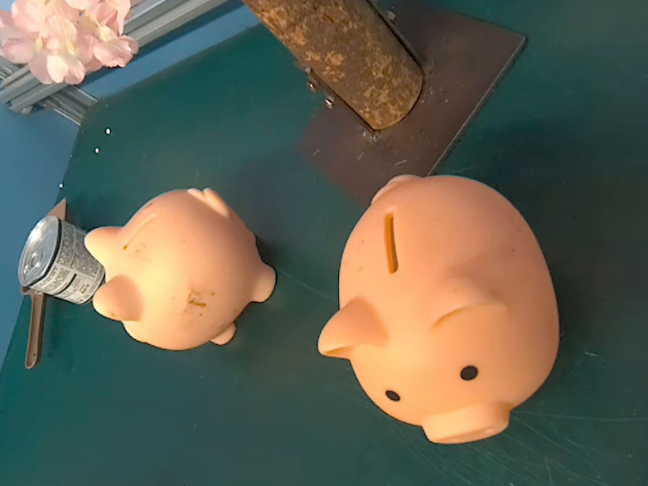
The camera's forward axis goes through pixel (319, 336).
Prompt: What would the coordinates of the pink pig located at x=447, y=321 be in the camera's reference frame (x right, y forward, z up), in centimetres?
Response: 4.9, 22.5, -0.4

